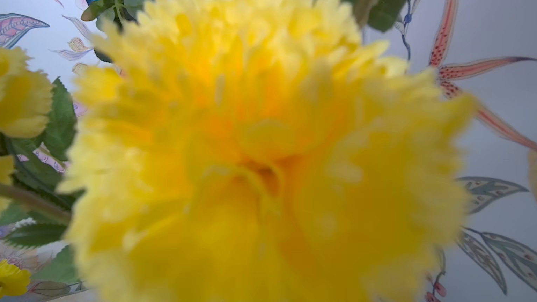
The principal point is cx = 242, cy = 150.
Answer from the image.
State the position of the yellow pompom flower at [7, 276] relative to the fingertips of the gripper as x, y, z values in millimetres, with the camera axes being x right, y down, z forward.
-344, 137, 253

